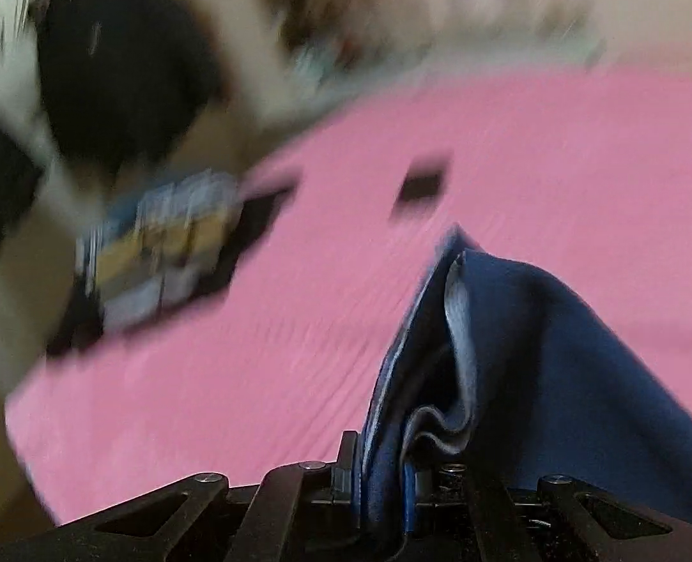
camera depth of the surface at x=291, y=257 (centimeters):
71
real distance the surface at x=252, y=383 to the surface at x=209, y=274 (centimeters):
27
the bedspread at x=669, y=195 / the surface at x=686, y=274 distance (centimeters):
17
the bedspread at x=669, y=195 z distance from camera (centimeters):
50
the surface at x=179, y=504 depth estimate (centimeters):
8
the surface at x=638, y=550 camera depth (centimeters):
5
